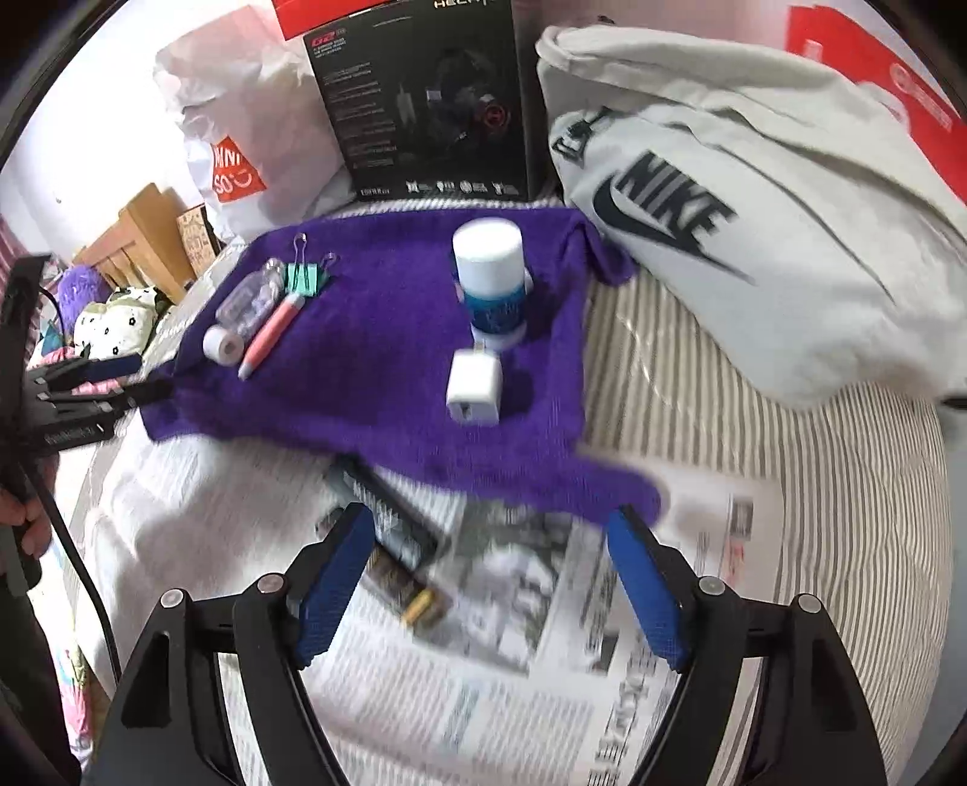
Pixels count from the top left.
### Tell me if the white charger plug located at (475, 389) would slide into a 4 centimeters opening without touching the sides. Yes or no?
yes

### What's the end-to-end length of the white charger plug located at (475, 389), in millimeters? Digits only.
42

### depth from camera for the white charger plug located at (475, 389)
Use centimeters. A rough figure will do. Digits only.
19

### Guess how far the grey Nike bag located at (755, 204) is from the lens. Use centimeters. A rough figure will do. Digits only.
14

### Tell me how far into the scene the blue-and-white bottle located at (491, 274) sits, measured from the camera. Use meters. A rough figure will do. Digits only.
0.18

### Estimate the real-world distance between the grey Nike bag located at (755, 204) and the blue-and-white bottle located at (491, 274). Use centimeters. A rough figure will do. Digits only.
15

